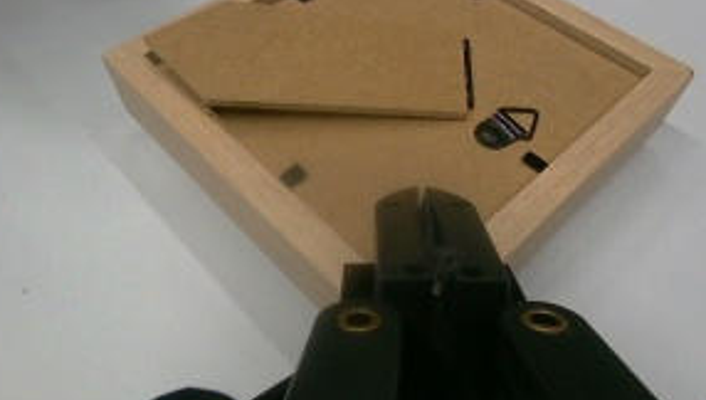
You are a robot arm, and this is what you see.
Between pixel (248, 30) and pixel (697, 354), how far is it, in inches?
5.6 in
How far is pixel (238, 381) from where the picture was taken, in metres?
0.128 m
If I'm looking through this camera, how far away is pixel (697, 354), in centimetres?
13.1 cm
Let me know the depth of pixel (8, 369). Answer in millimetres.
130 mm
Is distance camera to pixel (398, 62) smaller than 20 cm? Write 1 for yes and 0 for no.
1
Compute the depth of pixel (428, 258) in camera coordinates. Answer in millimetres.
78 mm
